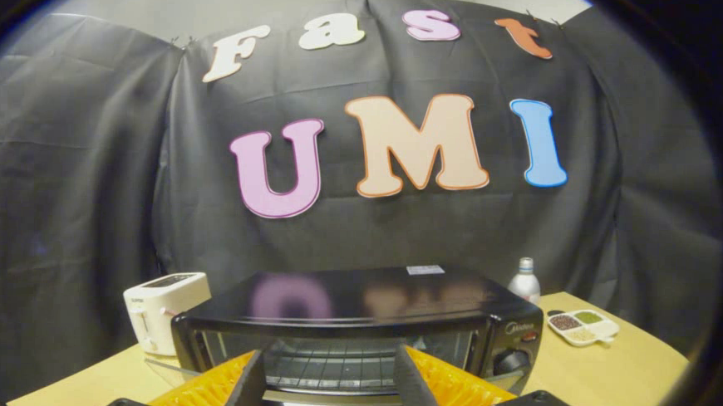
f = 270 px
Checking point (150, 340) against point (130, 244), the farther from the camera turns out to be point (130, 244).
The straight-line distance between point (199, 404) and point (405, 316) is 160 mm.
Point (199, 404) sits 60 mm from the camera.
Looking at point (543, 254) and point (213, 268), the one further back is point (213, 268).
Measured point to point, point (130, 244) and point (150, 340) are 499 mm apart.
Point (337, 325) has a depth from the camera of 177 mm.
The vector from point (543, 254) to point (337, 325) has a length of 708 mm.
